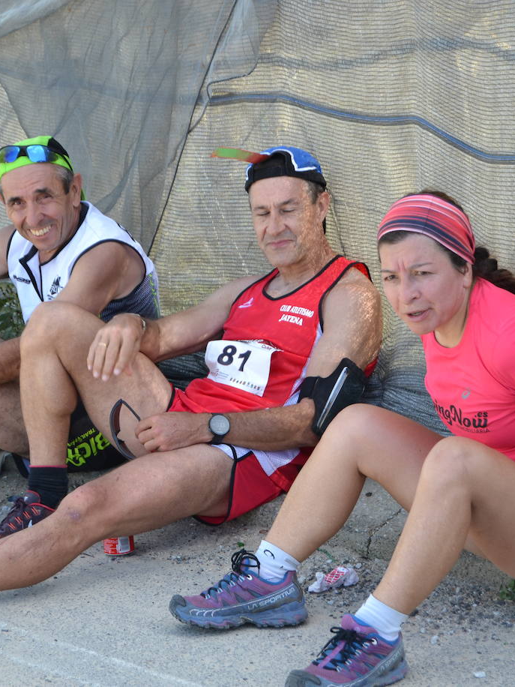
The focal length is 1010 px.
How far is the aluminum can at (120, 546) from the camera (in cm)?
358.6
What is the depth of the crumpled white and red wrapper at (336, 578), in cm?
322.1
